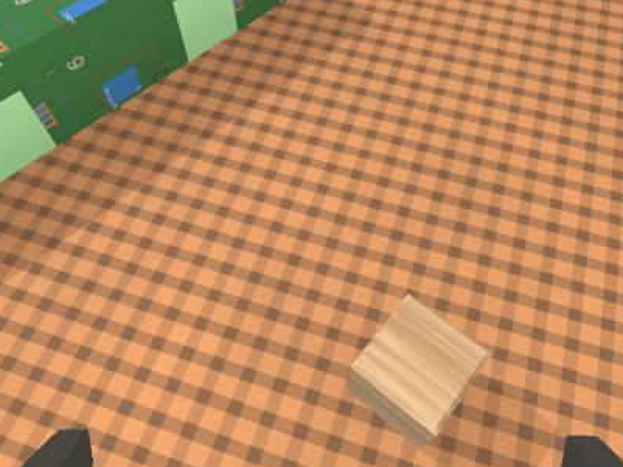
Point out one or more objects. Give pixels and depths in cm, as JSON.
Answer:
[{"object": "book", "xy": [64, 31], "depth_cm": 14.1}, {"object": "block", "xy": [415, 371], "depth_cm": 10.8}]

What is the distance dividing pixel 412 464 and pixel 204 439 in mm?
47

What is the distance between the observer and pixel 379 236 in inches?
5.79

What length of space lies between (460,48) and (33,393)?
0.537 ft

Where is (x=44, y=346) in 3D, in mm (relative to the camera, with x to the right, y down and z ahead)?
(-66, 28, 133)

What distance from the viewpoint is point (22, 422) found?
4.90 inches

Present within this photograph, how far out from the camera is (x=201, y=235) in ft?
0.485

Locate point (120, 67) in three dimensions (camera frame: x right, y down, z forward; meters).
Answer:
(-0.058, -0.050, 0.162)

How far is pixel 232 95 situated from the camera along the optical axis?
17.3cm

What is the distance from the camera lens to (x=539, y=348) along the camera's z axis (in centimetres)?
13.1

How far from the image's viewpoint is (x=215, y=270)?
0.468 ft

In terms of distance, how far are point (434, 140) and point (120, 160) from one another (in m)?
0.095

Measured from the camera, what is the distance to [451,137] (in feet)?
0.537

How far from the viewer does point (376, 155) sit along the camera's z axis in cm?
16.0
